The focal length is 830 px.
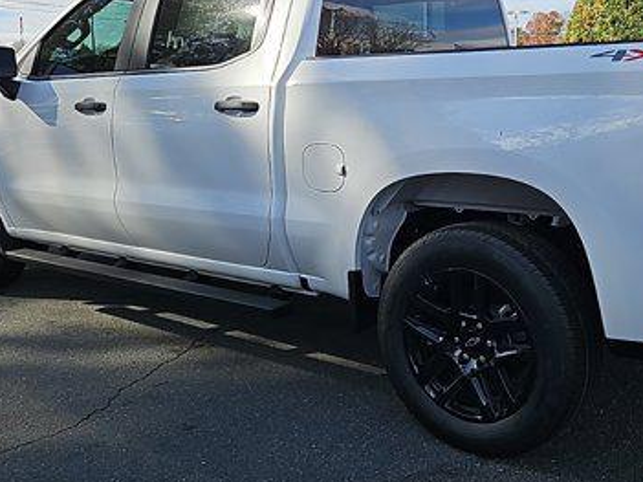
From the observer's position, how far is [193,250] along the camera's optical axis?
3987 millimetres

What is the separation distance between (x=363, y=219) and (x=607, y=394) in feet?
4.44

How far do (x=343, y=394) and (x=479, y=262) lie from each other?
43.2 inches

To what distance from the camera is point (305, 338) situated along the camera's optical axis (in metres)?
4.44

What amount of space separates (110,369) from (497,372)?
2000mm

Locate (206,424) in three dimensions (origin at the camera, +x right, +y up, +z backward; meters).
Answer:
(-0.46, -0.74, -3.48)

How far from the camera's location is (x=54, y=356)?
14.3 ft

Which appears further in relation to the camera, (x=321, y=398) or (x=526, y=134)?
(x=321, y=398)

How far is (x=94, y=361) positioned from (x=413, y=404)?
1795 mm

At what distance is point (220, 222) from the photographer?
3765mm

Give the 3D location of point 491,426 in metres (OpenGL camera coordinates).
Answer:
(0.62, -0.67, -3.00)

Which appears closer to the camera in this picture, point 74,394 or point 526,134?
point 526,134

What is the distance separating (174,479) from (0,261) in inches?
111

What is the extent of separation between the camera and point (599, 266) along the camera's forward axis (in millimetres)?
2661

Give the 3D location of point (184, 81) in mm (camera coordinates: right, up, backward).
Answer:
(-622, 729, -3841)

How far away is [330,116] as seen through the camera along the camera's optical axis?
3.26 meters

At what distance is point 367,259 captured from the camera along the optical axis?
336 cm

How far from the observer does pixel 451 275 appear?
3.04 m

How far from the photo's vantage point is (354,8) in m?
3.81

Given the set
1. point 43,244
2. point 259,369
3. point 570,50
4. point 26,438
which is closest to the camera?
point 570,50

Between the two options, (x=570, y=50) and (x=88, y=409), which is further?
(x=88, y=409)

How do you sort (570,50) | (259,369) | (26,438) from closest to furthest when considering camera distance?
(570,50), (26,438), (259,369)

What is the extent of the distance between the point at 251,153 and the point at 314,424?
1156 mm
